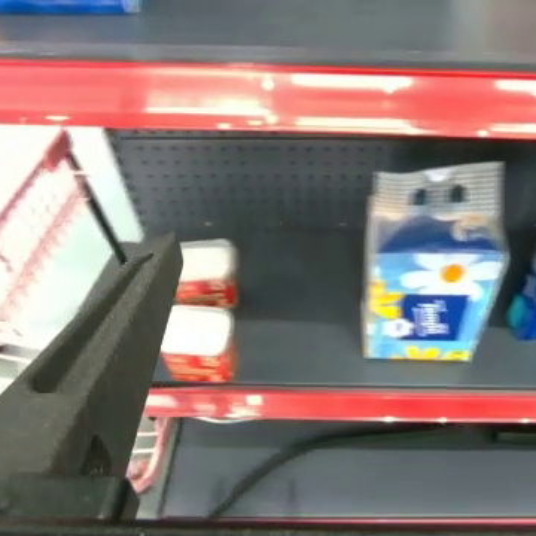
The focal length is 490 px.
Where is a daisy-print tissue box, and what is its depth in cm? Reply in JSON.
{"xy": [435, 255], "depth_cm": 51.9}
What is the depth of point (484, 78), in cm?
31.3
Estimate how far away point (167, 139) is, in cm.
73.1
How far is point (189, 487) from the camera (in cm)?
97.2
